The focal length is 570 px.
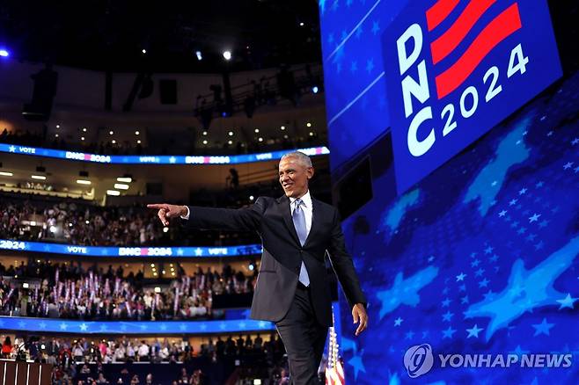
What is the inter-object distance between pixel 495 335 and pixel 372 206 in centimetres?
209

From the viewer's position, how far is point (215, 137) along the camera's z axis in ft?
110

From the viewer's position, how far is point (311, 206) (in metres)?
3.52

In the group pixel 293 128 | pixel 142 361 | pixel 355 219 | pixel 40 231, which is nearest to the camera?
pixel 355 219

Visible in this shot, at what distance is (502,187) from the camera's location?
4.12 meters

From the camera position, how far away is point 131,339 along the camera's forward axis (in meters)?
28.1

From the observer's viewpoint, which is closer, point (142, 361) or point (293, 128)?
point (142, 361)

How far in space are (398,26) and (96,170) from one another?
29497 millimetres

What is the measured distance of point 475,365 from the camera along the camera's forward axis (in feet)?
13.6

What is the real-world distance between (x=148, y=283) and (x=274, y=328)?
7.10 m

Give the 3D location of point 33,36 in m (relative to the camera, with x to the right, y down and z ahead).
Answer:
(-6.85, -4.19, 15.24)

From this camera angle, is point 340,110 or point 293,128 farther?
point 293,128

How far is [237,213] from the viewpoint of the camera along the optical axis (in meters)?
3.31

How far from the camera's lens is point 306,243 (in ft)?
11.2

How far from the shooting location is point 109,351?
70.9 ft

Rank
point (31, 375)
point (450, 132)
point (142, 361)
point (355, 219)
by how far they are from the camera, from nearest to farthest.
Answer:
point (450, 132), point (355, 219), point (31, 375), point (142, 361)

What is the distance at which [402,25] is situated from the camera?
18.1 ft

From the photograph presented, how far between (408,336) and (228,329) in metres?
20.7

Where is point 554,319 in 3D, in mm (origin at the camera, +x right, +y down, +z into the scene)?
(1676, 803, 3590)

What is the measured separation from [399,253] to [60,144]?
1095 inches

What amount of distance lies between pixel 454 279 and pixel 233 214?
82.1 inches

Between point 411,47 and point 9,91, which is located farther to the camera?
point 9,91

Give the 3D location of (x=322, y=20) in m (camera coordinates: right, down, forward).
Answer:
(0.42, -2.17, 7.18)
